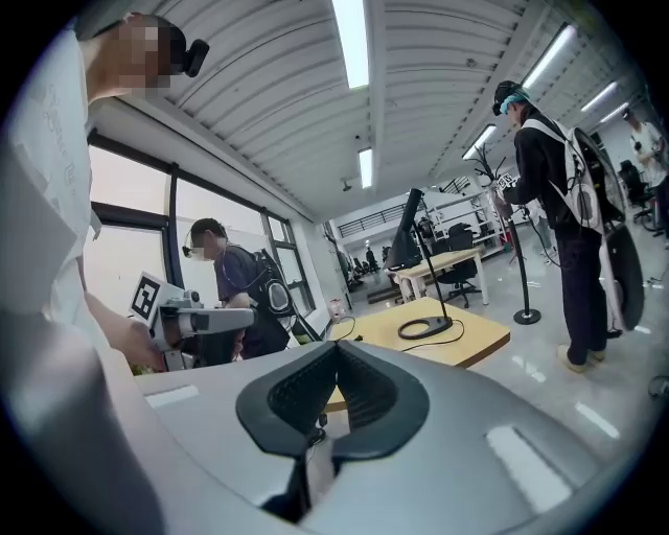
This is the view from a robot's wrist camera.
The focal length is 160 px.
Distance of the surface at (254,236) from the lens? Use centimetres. 226.5
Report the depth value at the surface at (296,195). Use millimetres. 3206
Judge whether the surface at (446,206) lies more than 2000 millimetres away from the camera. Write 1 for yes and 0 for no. 1
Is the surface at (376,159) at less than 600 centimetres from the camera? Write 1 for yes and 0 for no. 1
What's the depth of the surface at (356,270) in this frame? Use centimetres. 481.6
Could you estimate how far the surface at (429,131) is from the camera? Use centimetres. 207.6
